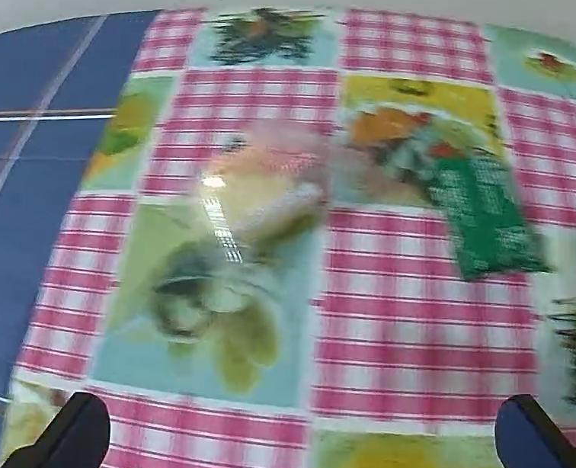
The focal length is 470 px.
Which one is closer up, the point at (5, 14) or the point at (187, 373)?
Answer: point at (187, 373)
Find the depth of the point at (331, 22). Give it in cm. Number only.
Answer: 37.1
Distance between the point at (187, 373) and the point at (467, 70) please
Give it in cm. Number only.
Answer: 29.9
